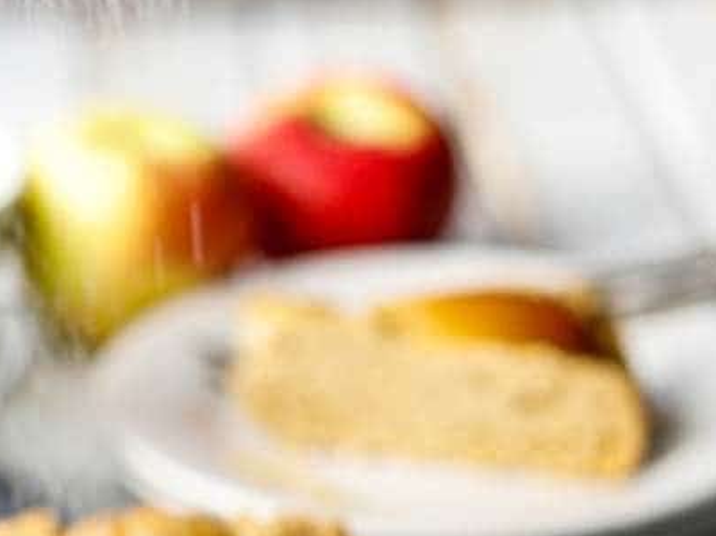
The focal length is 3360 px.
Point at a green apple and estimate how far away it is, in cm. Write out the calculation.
Position in the image: (127, 217)
Opposite edges: (34, 281), (220, 152)
Size in the image = √((220 − 34)² + (281 − 152)²) = 226 px
Real size ≈ 6.9 cm
Distance = focal length × real size ÷ size in the image = 3360 × 6.9 ÷ 226 = 102.6 cm
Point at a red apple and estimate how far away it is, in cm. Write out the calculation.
Position in the image: (347, 167)
Opposite edges: (240, 170), (452, 163)
Size in the image = √((452 − 240)² + (170 − 163)²) = 212 px
Real size ≈ 6.8 cm
Distance = focal length × real size ÷ size in the image = 3360 × 6.8 ÷ 212 = 107.8 cm
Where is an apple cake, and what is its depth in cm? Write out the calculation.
Position in the image: (447, 381)
Opposite edges: (233, 363), (643, 402)
Size in the image = √((643 − 233)² + (402 − 363)²) = 412 px
Real size ≈ 11.8 cm
Distance = focal length × real size ÷ size in the image = 3360 × 11.8 ÷ 412 = 96.2 cm
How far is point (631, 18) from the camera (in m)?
1.344
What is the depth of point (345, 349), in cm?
96.8
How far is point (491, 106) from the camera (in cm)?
123.3
